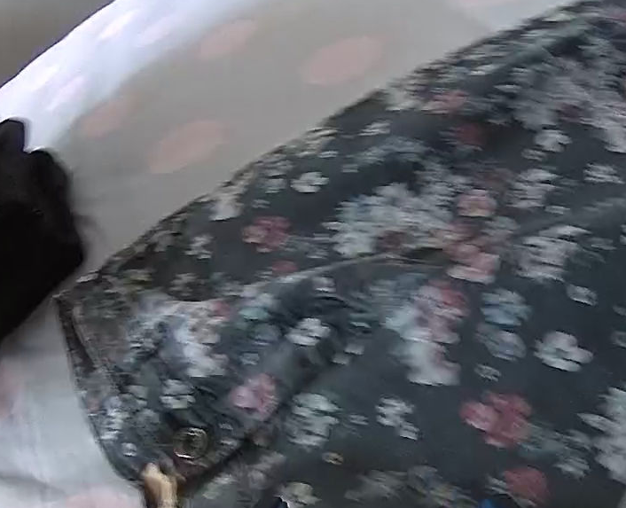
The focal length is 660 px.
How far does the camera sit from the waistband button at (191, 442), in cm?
Close to 32.5 centimeters.

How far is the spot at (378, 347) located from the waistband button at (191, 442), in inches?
About 4.3 inches, straight-line.

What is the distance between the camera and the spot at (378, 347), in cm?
It's roughly 29.8 centimeters from the lens.

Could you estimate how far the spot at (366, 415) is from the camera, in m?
It's roughly 0.294 meters from the lens.

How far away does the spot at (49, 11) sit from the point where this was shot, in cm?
Looks like 174.4 centimeters.

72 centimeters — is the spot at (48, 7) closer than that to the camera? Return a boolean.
False

